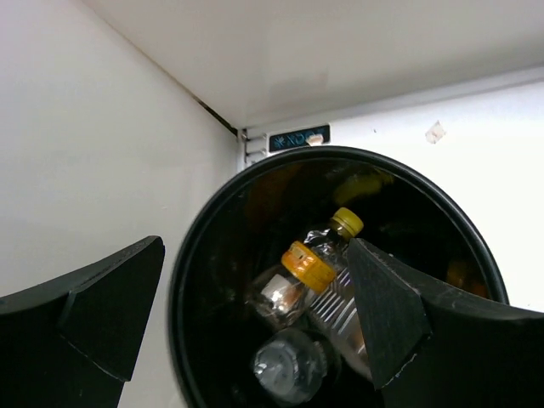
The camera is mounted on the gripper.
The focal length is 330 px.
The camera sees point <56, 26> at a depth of 13.3 inches.
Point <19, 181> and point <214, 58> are 11.1 inches apart.
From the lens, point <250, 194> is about 11.5 inches away.
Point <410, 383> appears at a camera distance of 3.3 inches.
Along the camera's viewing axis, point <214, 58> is 17.8 inches out.
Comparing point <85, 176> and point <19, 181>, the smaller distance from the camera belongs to point <19, 181>.
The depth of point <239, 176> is 10.8 inches.
